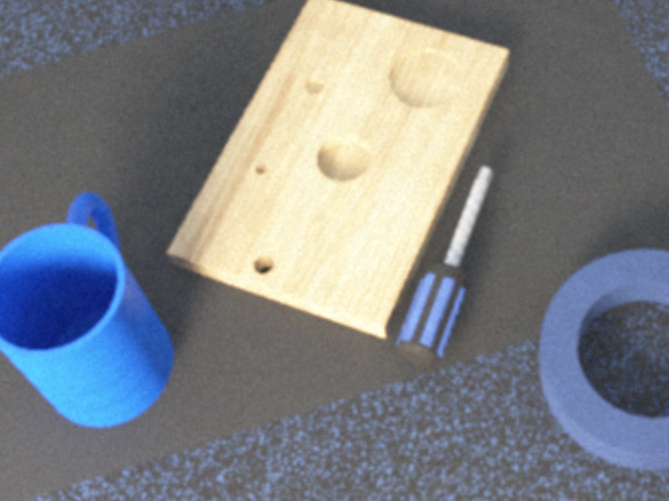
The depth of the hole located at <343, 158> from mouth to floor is 0.8 cm.
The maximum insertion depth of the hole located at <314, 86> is 0.4 cm.
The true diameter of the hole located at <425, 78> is 4.4 cm.
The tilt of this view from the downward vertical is 29 degrees.
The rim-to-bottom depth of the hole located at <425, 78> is 0.4 cm.
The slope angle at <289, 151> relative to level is 0 degrees.
